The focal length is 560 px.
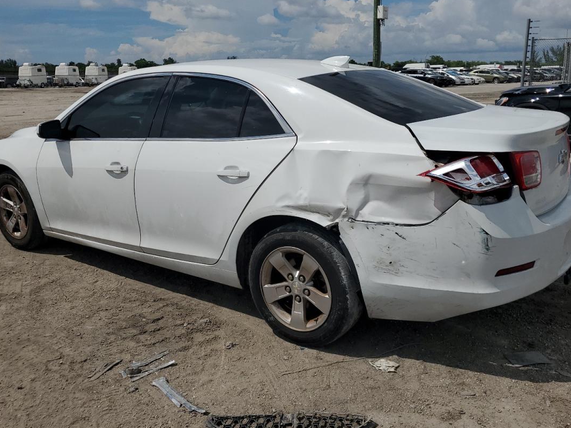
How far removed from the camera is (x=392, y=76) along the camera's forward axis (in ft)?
13.2

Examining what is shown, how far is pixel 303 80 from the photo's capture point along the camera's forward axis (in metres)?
3.41

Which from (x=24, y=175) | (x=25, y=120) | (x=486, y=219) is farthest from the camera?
(x=25, y=120)

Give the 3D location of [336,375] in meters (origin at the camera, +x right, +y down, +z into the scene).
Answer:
(0.28, 0.88, 3.07)

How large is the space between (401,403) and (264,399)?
690 mm

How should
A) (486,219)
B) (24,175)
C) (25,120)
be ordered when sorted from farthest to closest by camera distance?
(25,120)
(24,175)
(486,219)

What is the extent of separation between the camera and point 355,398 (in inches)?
112

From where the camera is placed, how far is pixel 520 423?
8.57 feet

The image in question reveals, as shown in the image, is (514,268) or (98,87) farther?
(98,87)

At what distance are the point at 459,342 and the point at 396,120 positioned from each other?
139cm

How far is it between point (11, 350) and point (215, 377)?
132 centimetres

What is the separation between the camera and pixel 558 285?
13.4ft

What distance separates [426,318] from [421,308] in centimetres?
11

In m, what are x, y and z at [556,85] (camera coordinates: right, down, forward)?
(5.27, -2.50, 10.84)

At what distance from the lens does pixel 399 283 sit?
9.50ft

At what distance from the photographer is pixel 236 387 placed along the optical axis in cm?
299

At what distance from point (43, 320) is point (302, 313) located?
5.96 ft

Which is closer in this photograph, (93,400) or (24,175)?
(93,400)

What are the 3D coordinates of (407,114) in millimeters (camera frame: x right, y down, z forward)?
(695, -567, 3180)

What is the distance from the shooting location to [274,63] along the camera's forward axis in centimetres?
391

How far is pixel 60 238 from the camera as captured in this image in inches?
188

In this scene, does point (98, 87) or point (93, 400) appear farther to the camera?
point (98, 87)

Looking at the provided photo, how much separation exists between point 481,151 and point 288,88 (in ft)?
4.01
